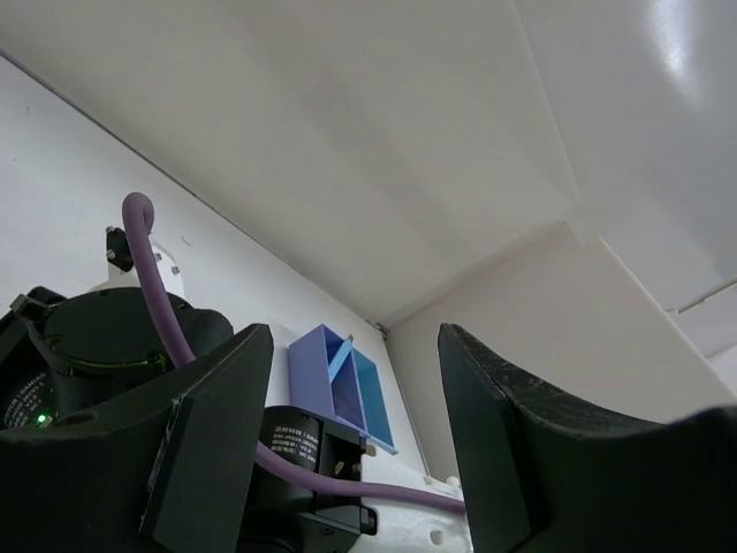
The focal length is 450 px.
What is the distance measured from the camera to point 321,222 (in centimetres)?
86.1

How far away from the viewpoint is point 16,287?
382 millimetres

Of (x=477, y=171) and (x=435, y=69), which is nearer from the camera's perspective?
(x=435, y=69)

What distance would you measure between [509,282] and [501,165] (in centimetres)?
30.5

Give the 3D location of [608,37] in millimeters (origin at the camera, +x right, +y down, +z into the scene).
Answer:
(379, -392, 712)

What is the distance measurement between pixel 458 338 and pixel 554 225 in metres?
0.996

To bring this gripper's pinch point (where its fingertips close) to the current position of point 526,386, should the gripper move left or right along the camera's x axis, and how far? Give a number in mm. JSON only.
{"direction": "right", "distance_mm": 37}

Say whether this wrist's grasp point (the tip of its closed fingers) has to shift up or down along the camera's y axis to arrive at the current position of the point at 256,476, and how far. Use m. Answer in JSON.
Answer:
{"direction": "down", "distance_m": 0.074}

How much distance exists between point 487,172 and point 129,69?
2.005 ft

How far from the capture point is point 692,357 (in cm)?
77.9

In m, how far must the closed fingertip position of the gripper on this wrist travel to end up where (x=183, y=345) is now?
0.064

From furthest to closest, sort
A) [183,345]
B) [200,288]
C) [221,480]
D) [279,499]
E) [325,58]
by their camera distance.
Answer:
[325,58] > [200,288] > [279,499] > [183,345] > [221,480]

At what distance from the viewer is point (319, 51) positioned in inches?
24.72

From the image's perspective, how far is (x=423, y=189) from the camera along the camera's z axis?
0.857 meters

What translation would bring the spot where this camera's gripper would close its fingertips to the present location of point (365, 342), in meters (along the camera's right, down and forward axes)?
(-0.007, 0.115, 0.849)

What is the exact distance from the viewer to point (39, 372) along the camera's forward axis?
238mm

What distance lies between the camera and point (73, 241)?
460 millimetres

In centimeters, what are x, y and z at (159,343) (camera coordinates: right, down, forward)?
(-8.4, 2.4, 17.7)

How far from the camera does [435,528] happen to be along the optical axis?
24.3 cm

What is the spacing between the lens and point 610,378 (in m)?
0.840

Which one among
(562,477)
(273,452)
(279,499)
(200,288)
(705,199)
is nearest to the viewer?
(562,477)

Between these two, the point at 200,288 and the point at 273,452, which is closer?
the point at 273,452

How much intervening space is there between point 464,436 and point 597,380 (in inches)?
33.85

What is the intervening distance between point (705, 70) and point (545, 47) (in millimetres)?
344

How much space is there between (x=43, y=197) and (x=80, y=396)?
39.0cm

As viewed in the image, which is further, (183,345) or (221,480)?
(183,345)

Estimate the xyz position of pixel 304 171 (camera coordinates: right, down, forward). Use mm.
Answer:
(-114, -191, 768)
